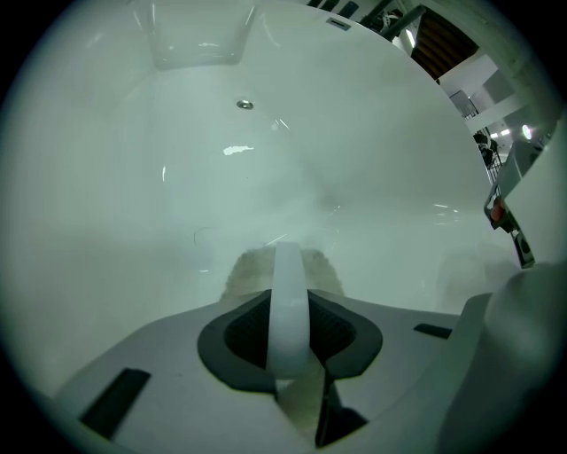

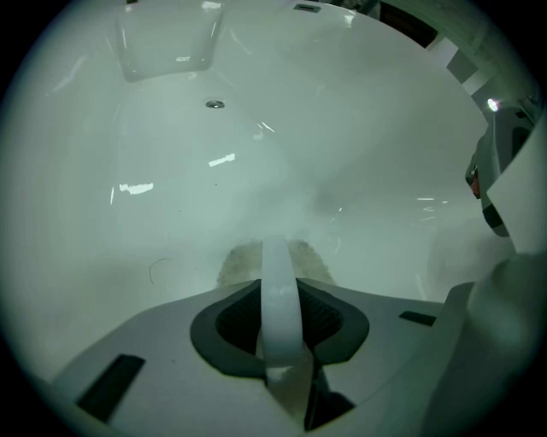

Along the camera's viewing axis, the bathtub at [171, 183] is eight inches out.
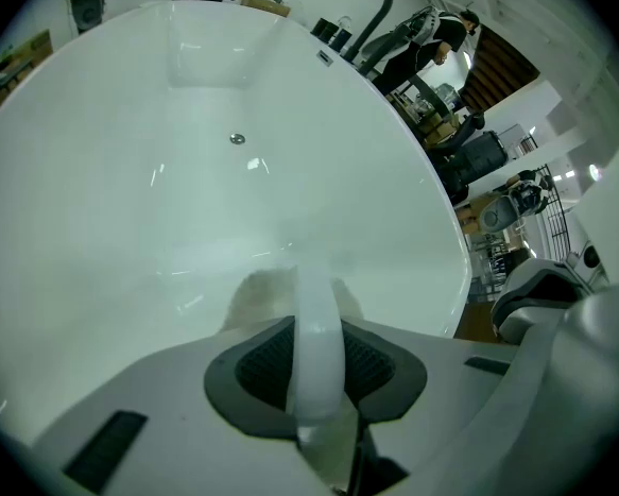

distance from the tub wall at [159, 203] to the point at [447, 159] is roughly eighty-nine inches
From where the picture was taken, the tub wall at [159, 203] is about fourteen inches away.
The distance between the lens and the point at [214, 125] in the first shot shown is thirteen inches.
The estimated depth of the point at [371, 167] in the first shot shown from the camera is twelve inches.
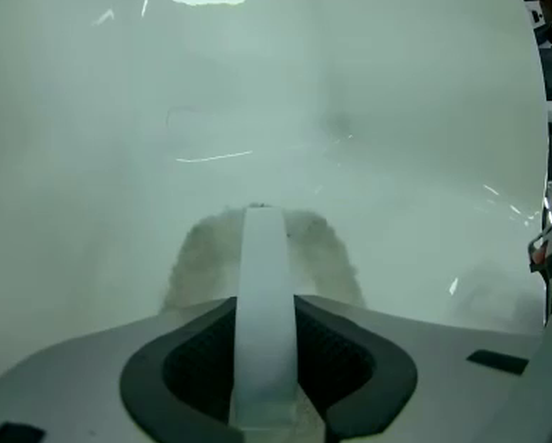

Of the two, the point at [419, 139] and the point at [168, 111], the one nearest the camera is the point at [168, 111].
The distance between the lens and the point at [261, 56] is thirteen inches.
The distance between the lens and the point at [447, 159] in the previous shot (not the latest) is fifty inches.
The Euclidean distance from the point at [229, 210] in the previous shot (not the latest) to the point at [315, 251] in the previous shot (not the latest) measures twelve inches.
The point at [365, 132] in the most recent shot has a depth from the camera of seventeen inches.
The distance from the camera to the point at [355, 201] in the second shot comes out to ten inches.
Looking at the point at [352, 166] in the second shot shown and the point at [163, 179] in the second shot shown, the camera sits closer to the point at [163, 179] in the second shot shown.
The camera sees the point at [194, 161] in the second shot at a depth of nine inches.
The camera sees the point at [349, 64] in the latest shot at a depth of sixteen inches.
